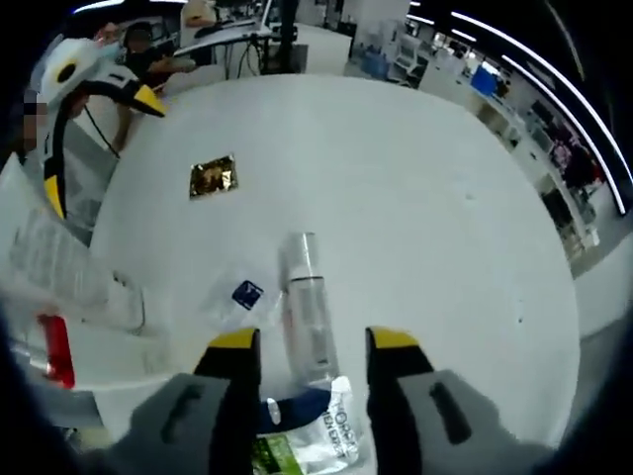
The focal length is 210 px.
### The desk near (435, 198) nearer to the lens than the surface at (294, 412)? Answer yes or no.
no

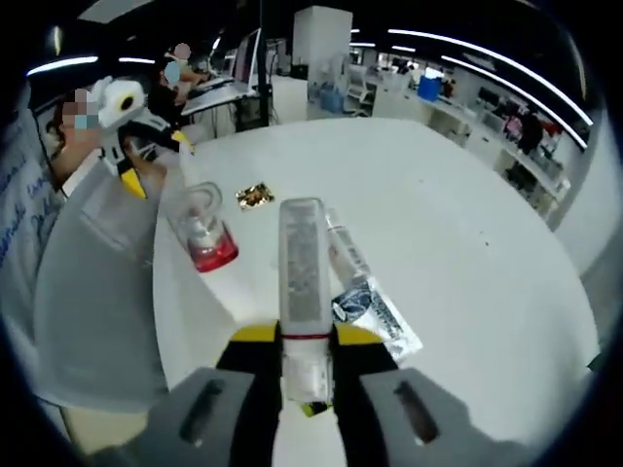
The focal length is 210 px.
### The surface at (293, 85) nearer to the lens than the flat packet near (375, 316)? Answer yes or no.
no

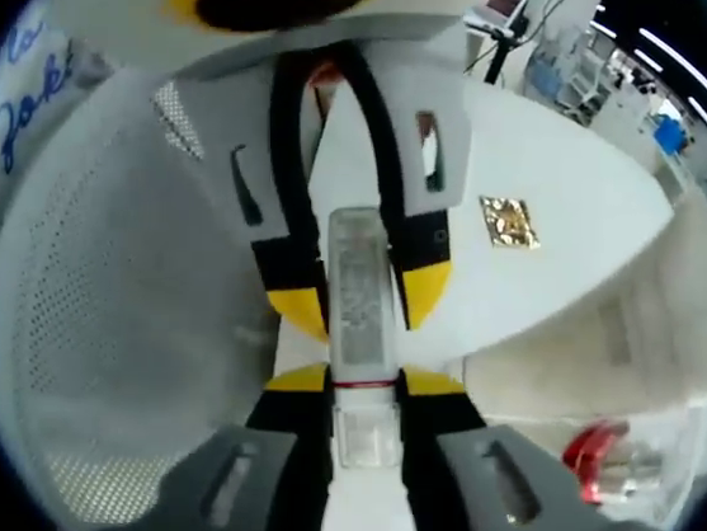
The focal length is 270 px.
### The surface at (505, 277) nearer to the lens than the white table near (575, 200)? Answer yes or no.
yes

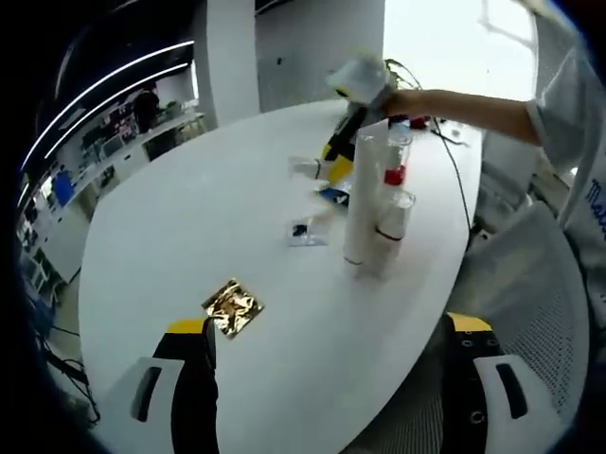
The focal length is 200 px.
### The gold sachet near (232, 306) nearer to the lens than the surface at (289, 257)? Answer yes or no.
yes

